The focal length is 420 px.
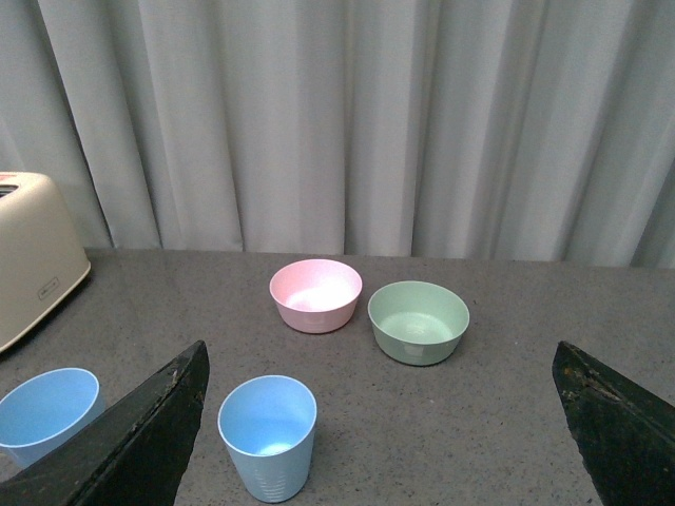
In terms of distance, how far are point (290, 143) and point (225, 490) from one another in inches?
17.50

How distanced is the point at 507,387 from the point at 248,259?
0.43 meters

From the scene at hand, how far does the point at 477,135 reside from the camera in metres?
0.61

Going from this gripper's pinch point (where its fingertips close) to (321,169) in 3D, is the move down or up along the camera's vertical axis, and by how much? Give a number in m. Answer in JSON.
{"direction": "up", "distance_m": 0.155}

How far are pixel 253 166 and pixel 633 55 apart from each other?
21.66 inches

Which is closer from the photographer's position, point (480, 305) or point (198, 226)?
point (480, 305)

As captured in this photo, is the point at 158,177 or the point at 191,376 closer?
the point at 191,376

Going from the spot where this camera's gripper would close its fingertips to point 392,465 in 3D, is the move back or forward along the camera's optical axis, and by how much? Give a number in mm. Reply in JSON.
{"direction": "forward", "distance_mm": 274}

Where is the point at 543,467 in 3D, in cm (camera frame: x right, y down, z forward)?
(18.3, 18.7, 37.1)

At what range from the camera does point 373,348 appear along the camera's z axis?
0.51m

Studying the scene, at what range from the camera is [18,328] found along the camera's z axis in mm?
500

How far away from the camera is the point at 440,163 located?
0.65 m

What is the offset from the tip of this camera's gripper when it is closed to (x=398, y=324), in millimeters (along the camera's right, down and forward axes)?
(69, 62, 437)

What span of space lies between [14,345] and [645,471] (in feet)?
2.10

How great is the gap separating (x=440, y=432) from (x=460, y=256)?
0.37 metres

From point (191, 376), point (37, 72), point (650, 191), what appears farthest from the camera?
point (650, 191)

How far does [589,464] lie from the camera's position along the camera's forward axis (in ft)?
0.29

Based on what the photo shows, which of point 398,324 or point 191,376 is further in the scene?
point 398,324

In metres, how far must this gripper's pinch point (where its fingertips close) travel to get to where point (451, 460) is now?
0.34

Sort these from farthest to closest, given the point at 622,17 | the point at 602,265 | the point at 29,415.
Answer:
the point at 602,265 → the point at 622,17 → the point at 29,415

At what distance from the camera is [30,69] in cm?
56.0

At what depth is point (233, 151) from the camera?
0.64 meters

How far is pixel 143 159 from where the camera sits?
0.65 metres

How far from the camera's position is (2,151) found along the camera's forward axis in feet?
2.04

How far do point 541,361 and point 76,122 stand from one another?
685 millimetres

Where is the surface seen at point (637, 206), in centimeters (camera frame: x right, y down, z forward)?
(45.3, -7.9, 62.9)

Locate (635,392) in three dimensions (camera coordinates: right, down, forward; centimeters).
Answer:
(5.6, 2.6, 7.9)
